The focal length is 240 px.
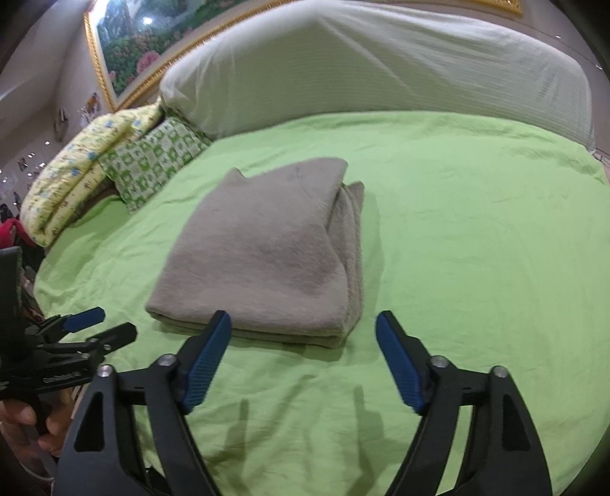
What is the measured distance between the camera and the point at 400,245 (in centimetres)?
23.6

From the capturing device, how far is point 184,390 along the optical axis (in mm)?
62

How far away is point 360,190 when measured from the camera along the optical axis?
0.311 metres

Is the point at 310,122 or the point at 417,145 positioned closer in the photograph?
the point at 417,145

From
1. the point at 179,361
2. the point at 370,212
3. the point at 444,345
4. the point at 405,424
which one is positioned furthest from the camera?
the point at 370,212

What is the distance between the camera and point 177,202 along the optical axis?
19.07 inches

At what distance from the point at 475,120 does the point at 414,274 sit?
17.93 inches

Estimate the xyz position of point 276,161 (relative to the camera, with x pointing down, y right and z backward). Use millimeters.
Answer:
(-190, -53, -461)

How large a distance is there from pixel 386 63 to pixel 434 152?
243mm

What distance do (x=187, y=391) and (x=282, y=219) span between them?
0.561 ft

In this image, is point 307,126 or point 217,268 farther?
point 307,126

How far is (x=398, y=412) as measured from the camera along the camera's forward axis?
4.83 inches

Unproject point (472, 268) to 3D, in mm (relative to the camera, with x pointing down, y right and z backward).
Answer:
(15, 164, -182)

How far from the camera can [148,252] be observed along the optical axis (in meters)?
0.348

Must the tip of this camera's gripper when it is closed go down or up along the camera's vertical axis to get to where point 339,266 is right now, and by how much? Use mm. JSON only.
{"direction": "up", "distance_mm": 26}

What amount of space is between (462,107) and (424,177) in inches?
11.35

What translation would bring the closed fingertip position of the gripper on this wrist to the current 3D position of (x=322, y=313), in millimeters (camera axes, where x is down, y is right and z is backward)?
(6, 13, -33)

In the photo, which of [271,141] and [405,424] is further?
[271,141]

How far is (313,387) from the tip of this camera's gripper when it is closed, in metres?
0.066

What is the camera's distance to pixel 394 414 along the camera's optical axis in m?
0.122

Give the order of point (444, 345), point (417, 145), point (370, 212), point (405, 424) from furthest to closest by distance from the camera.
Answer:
point (417, 145) > point (370, 212) > point (444, 345) > point (405, 424)

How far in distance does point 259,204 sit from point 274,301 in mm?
105

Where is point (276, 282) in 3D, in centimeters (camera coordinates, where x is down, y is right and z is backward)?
(2.3, -2.0, -18.2)

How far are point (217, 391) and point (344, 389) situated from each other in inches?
3.83

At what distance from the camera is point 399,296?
19.3 centimetres

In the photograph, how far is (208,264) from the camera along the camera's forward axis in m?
0.199

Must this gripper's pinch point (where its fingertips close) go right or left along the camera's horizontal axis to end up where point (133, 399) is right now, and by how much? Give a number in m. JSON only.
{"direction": "left", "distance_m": 0.064}
